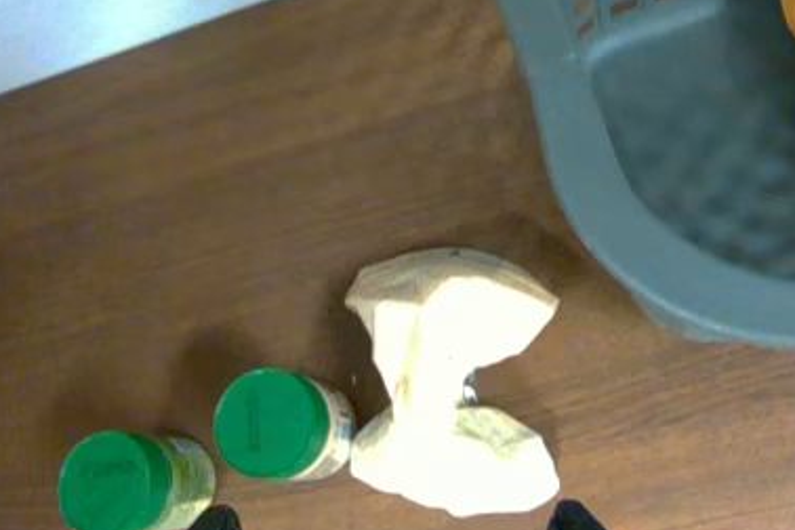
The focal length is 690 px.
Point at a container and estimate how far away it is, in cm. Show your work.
Location: (137, 478)
Edges: (59, 485), (213, 485)
Span in the image = 213 - 59 = 154 px
Actual span ~ 9.6 cm
Distance = focal length * actual span / span in the image = 690 * 9.6 / 154 = 43.0 cm
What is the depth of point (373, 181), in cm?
52.4
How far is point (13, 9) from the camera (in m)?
0.550
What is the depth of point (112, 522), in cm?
41.2
